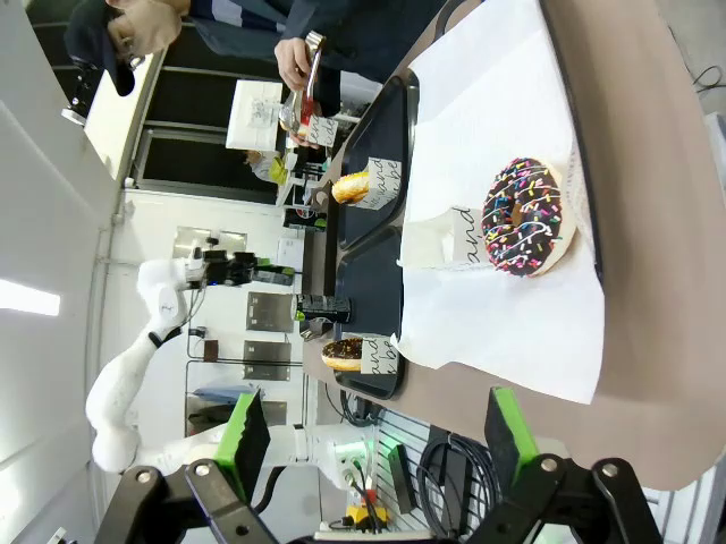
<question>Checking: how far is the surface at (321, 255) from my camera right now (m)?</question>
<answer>1.039 m</answer>
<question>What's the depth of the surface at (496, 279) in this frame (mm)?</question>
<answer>386 mm</answer>
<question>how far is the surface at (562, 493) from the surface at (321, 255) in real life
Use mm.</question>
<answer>977 mm</answer>
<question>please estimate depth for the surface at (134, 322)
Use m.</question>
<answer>2.713 m</answer>
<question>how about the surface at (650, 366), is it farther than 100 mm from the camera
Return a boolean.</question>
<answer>True</answer>
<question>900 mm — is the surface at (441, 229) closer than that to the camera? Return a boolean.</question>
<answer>True</answer>
